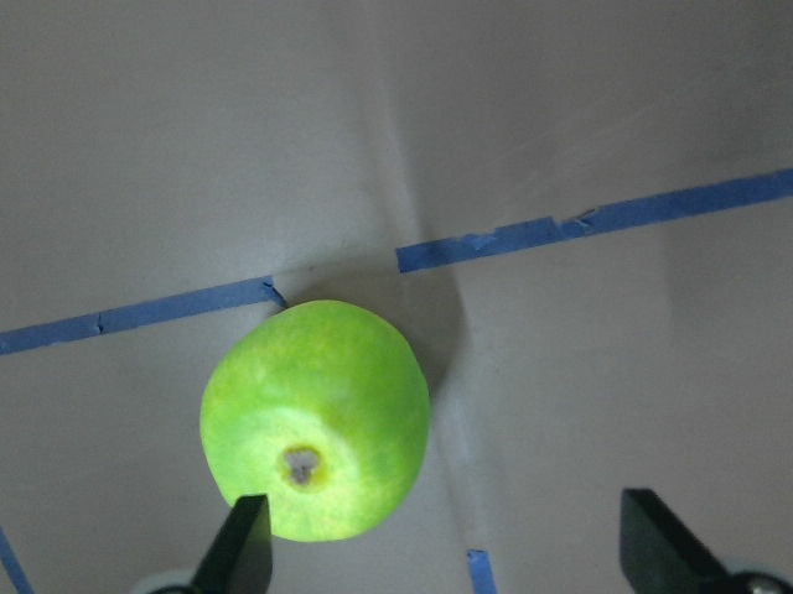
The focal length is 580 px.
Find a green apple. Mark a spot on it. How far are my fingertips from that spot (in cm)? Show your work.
Where the fingertips would meet: at (441, 504), depth ≈ 16.0 cm
Green apple: at (315, 407), depth ≈ 17.1 cm
Ahead = object depth − fingertip depth = 17.1 − 16.0 = 1.1 cm
Right of the fingertips ≈ -3.7 cm
Down from the fingertips ≈ -2.5 cm
Straight-line distance = √(ahead² + right² + down²) = √(1.1² + (-3.7)² + (-2.5)²) = 4.6 cm
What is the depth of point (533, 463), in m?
0.239
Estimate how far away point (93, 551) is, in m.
0.285
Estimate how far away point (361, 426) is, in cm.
17.2
